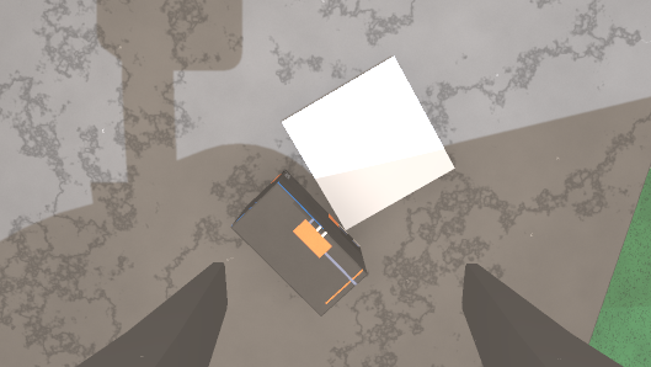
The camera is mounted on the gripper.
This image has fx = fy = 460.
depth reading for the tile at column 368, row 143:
29.1 cm.
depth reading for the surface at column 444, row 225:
30.6 cm.
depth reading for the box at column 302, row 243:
25.0 cm.
